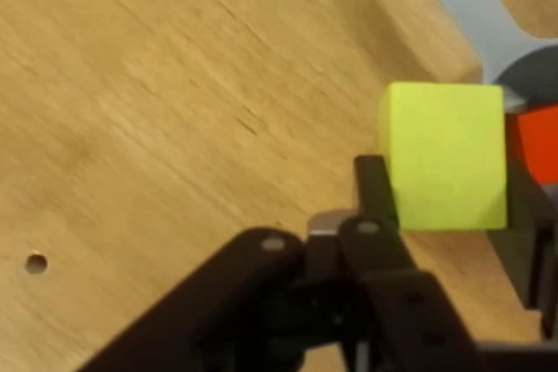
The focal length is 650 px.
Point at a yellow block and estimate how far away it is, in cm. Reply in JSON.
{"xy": [440, 118], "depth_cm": 14.8}
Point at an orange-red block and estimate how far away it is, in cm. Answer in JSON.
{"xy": [546, 142], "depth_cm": 27.0}
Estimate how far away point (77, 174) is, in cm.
29.0
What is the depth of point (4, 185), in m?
0.286
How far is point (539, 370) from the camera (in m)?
0.091
